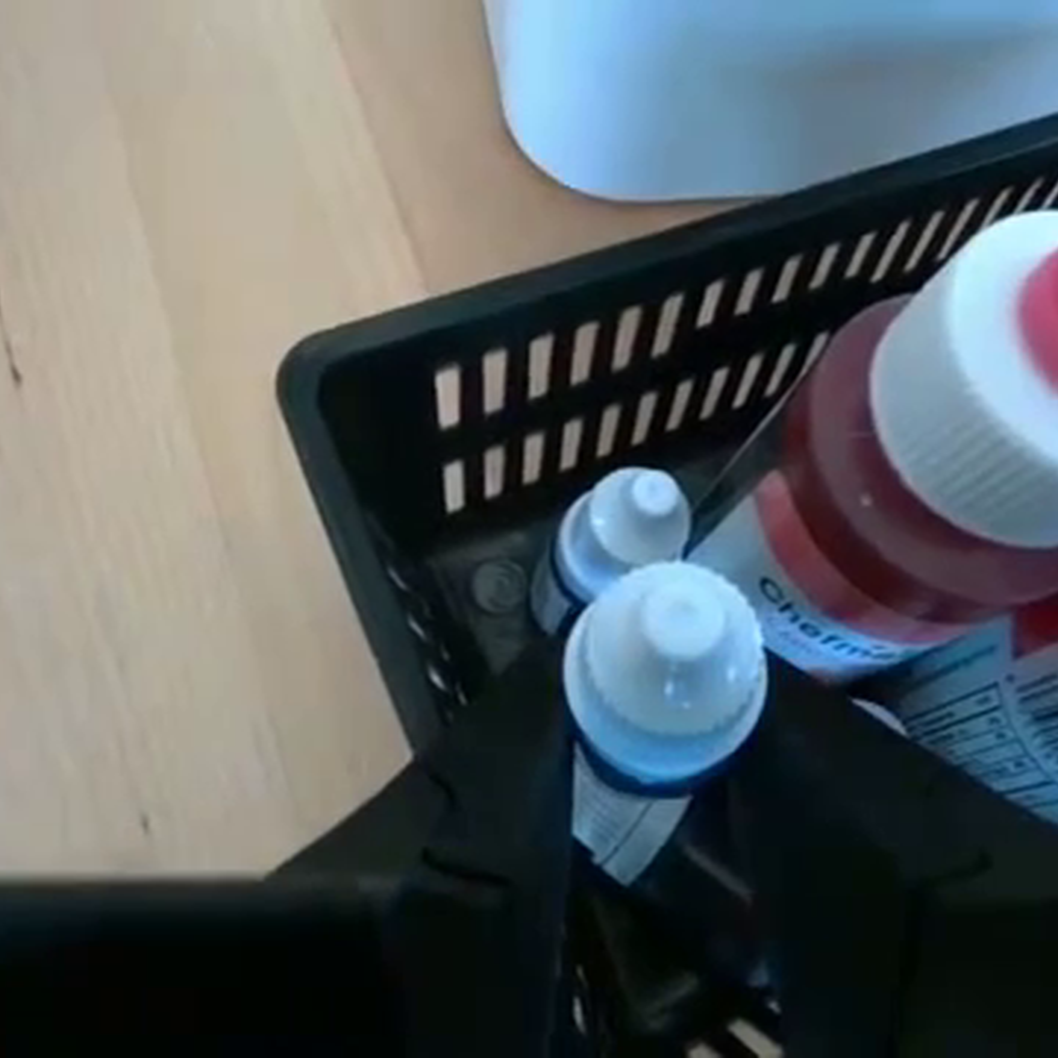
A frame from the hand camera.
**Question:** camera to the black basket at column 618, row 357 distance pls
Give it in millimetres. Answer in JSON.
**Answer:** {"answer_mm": 149}

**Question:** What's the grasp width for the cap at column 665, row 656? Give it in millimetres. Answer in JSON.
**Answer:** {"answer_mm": 18}

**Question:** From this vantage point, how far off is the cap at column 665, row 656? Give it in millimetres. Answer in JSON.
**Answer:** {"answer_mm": 77}

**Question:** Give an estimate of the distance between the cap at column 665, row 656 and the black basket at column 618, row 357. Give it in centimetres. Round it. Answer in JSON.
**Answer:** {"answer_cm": 8}

